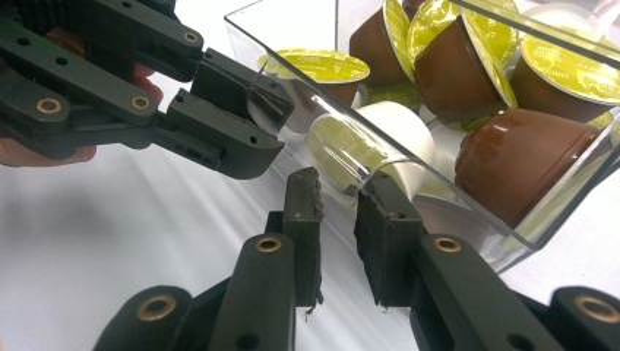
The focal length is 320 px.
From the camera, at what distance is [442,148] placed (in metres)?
0.13

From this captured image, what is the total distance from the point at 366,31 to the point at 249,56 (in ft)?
0.23

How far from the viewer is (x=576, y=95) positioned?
0.11 m

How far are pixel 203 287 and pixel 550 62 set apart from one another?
0.19m

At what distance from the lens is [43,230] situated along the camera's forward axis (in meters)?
0.20

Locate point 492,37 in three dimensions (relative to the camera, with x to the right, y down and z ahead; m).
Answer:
(0.078, -0.059, 0.135)

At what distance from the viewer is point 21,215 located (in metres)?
0.21

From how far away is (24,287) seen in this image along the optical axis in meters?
0.18

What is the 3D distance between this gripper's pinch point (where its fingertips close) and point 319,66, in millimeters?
64

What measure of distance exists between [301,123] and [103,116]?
6.2 cm

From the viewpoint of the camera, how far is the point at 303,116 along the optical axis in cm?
11.2

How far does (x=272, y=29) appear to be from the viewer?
17.3 centimetres

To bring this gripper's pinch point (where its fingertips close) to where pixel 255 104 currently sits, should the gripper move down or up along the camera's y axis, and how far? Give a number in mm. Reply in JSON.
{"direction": "up", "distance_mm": 31}

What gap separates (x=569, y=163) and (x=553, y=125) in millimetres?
14

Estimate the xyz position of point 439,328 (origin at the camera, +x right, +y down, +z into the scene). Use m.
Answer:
(0.025, 0.030, 0.061)

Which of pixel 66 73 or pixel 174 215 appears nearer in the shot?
pixel 66 73

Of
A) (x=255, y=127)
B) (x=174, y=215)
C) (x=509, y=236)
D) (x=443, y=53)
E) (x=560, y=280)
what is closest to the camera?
(x=509, y=236)

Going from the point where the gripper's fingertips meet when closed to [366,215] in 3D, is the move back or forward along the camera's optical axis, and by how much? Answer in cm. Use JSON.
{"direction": "back", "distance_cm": 2.8}

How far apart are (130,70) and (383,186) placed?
4.74 inches

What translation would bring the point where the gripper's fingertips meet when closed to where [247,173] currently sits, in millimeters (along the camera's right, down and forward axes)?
(-32, -7, 8)

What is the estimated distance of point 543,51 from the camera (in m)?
0.12

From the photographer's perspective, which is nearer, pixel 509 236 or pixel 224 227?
pixel 509 236

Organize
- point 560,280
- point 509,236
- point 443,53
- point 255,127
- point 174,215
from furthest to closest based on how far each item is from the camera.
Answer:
point 174,215 → point 560,280 → point 443,53 → point 255,127 → point 509,236

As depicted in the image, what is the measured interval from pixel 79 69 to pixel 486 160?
0.412ft

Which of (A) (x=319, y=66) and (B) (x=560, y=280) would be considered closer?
(A) (x=319, y=66)

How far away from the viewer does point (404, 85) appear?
0.17 metres

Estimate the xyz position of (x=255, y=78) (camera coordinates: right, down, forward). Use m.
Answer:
(-0.019, -0.034, 0.110)
